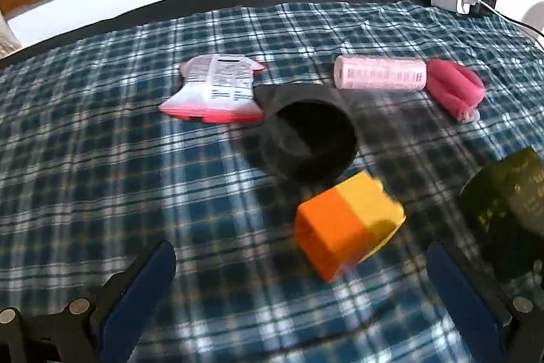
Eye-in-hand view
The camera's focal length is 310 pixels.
camera proximity the pink roll @ x=355, y=73 vs the orange-and-yellow brick = the orange-and-yellow brick
width of the pink roll @ x=355, y=73 in scene = 2.4 centimeters
